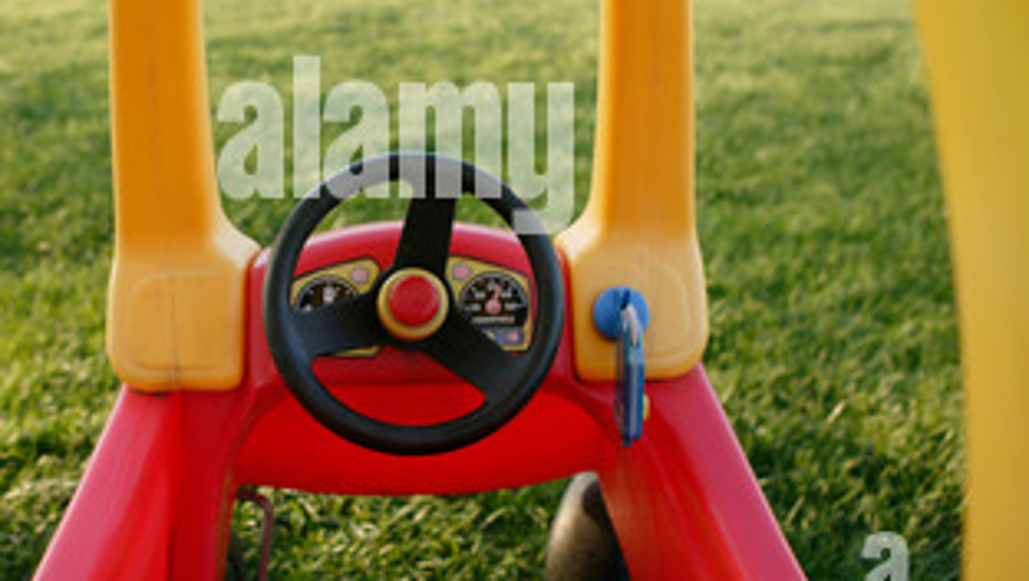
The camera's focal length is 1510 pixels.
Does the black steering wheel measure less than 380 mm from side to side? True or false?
true
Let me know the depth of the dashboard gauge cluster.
839 mm
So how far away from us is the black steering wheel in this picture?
802 mm
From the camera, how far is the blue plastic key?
789 mm
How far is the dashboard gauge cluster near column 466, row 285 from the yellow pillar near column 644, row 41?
169 mm
